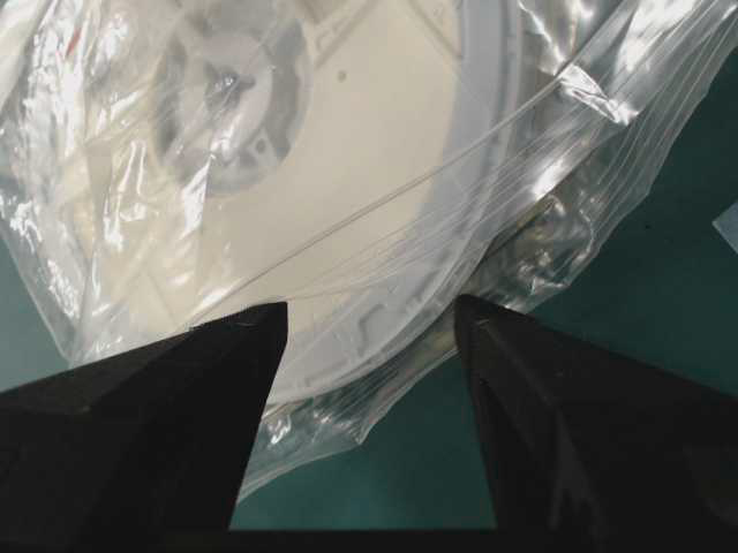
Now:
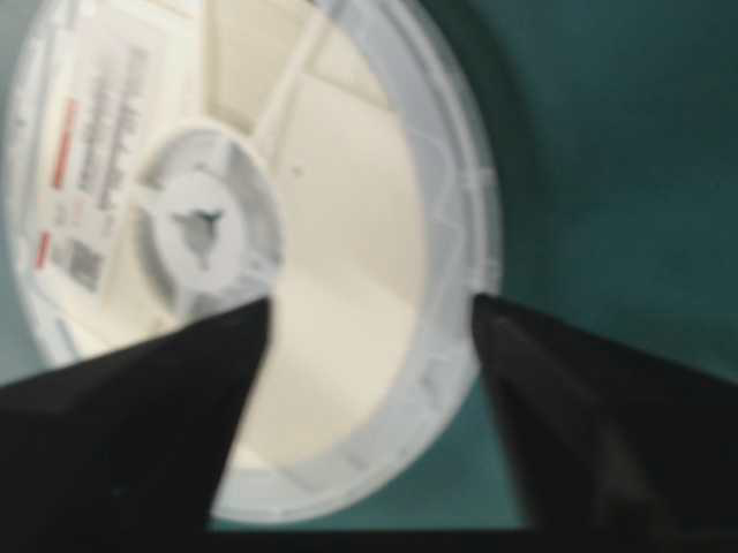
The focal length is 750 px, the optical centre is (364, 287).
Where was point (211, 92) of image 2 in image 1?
out of view
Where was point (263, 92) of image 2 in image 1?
out of view
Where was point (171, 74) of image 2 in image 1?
out of view
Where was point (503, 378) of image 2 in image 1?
on the gripper
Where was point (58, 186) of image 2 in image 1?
out of view
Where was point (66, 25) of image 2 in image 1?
out of view
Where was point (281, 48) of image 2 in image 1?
out of view
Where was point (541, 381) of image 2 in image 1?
on the gripper
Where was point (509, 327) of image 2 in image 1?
on the gripper
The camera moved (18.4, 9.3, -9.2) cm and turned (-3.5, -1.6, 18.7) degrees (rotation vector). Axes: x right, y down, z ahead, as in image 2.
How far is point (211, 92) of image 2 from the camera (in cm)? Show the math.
Same point in image 1: out of view, so can't triangulate
Depth ≈ 21.0 cm
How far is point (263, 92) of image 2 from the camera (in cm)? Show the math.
Same point in image 1: out of view, so can't triangulate
Depth ≈ 20.2 cm
